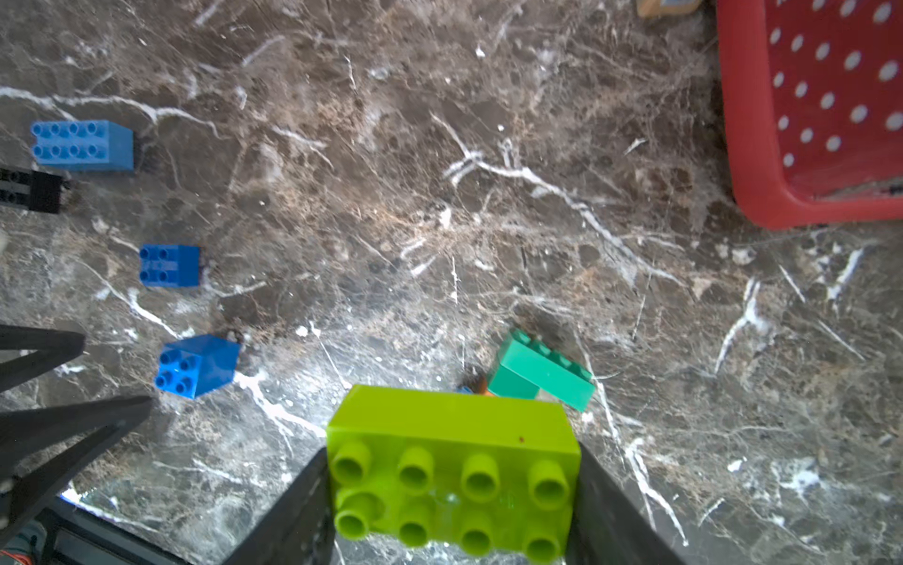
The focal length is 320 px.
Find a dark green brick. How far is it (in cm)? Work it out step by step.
Pixel: (543, 375)
Edge pixels: (497, 356), (586, 407)
Span in the image = √((586 − 497)² + (407 − 356)²) = 103 px
Actual span ≈ 6.8 cm
Depth = focal length × actual span / span in the image = 320 × 6.8 / 103 = 21.1 cm
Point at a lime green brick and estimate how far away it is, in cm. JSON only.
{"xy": [450, 421], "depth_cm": 8.4}
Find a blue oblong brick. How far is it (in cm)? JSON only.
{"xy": [83, 145], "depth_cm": 25.5}
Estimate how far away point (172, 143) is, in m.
0.27
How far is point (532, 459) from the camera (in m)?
0.08
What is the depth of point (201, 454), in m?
0.28
